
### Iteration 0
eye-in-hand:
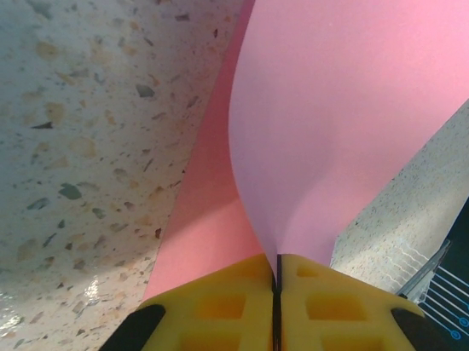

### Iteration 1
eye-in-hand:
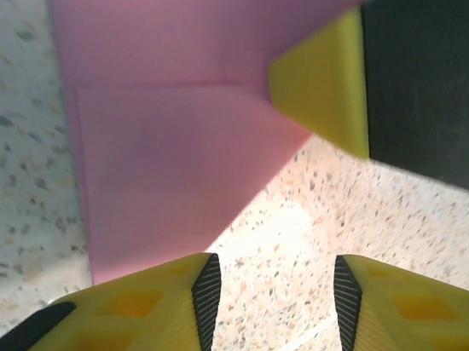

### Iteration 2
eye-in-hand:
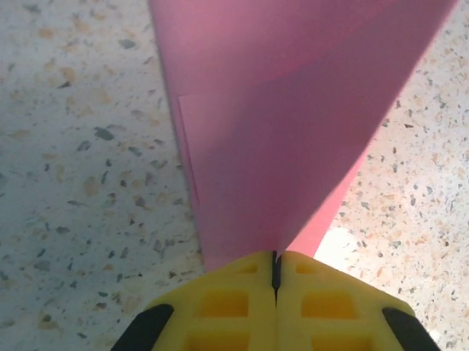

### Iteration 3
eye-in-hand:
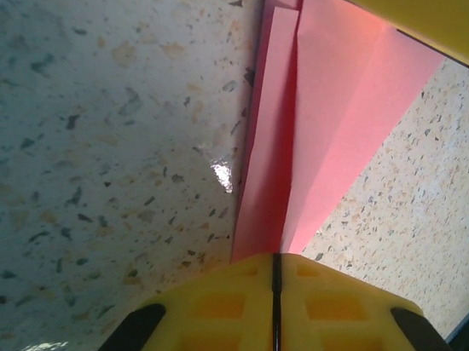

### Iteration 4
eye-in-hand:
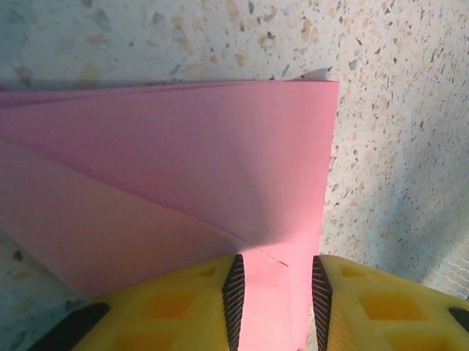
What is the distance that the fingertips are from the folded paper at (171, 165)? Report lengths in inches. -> 1.7 inches
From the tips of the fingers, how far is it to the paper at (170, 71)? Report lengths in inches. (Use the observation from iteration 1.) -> 3.0 inches
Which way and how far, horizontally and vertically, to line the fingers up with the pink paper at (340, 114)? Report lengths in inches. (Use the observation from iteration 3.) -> right: 0.7 inches; up: 1.4 inches
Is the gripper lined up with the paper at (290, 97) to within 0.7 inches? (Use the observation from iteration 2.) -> no
